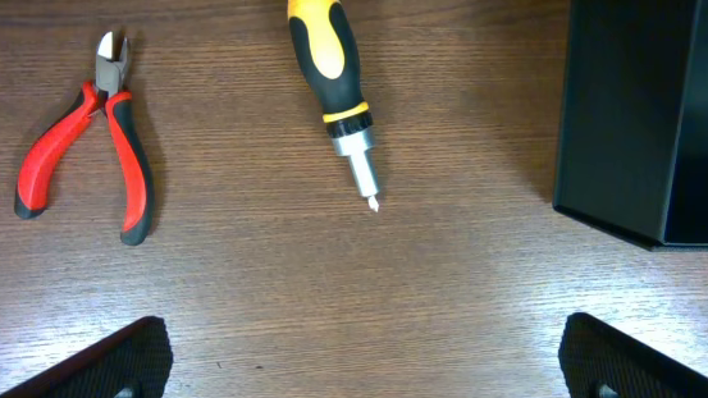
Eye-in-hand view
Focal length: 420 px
viewer distance to pixel [617, 161] ... 18 cm.
viewer distance to pixel [587, 60] ... 21 cm.
viewer distance to pixel [176, 24] ... 22 cm.
viewer distance to pixel [394, 188] ... 24 cm.
viewer distance to pixel [371, 142] ... 22 cm.
